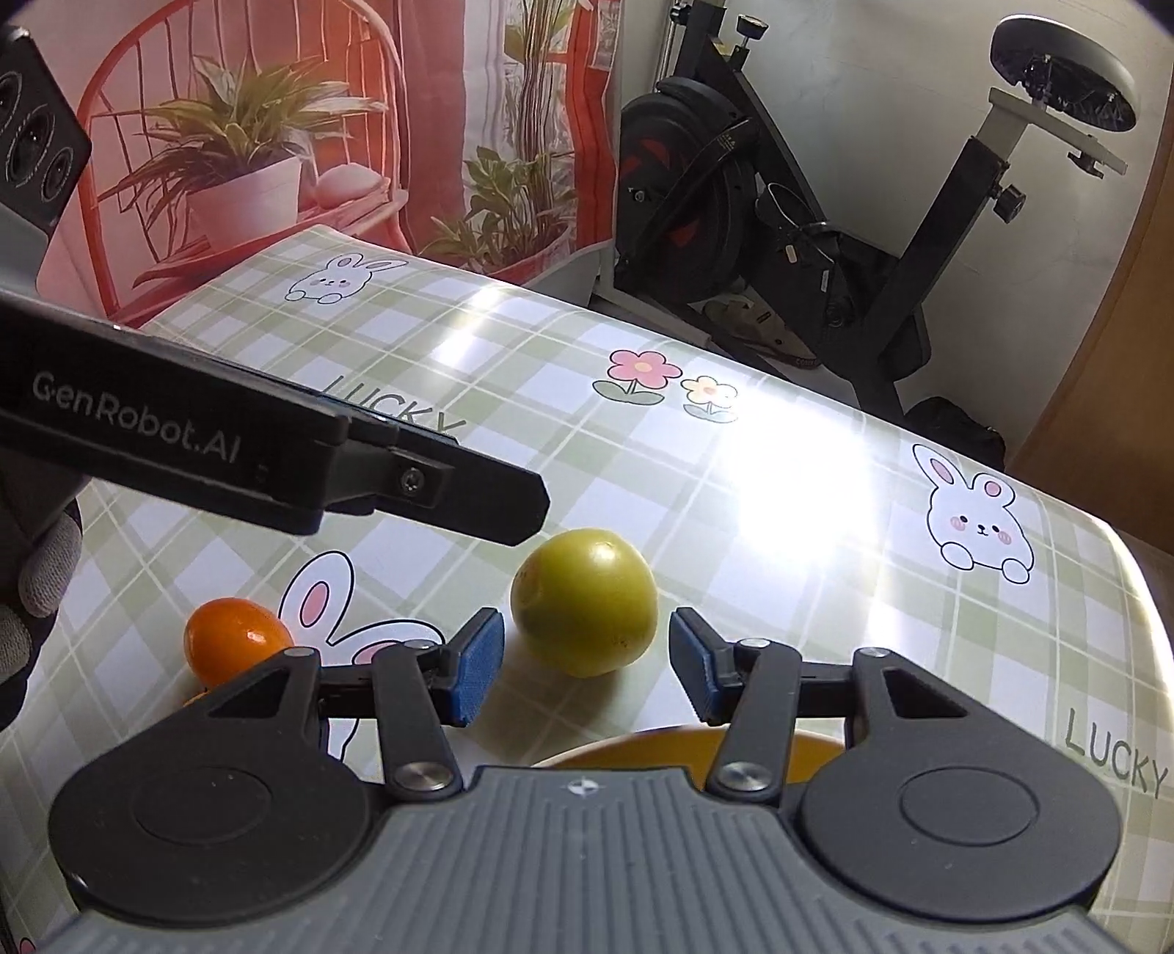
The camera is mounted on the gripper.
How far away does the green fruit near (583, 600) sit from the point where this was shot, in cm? I'd estimate 15.3 cm.
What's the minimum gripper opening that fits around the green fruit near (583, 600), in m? I'd say 0.044 m.
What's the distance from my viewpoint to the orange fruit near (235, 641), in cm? About 14.5 cm from the camera.
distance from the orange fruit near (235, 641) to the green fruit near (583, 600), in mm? approx 113 mm
